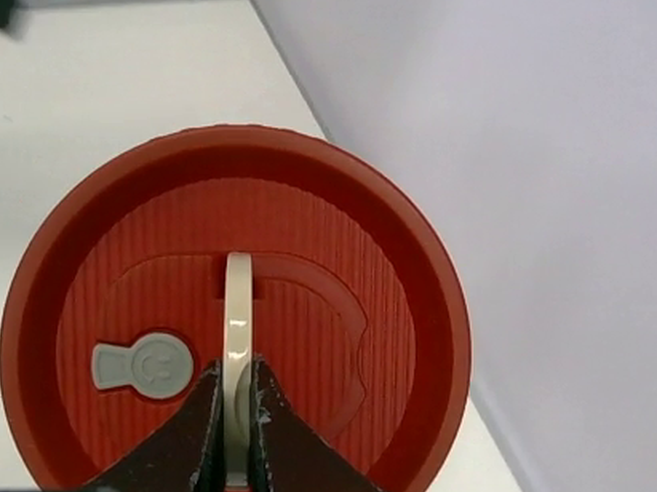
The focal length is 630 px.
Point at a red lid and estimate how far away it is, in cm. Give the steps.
Position in the image: (360, 331)
Opposite edges: (6, 302), (465, 318)
Span in the image = √((465 − 6)² + (318 − 302)²) = 459 px
Actual span ≈ 10.5 cm
Distance from the camera = focal length × actual span ÷ span in the image = 630 × 10.5 ÷ 459 = 14.4 cm
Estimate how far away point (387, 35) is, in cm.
62.2
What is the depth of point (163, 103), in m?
0.658
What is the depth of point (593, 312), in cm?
51.4
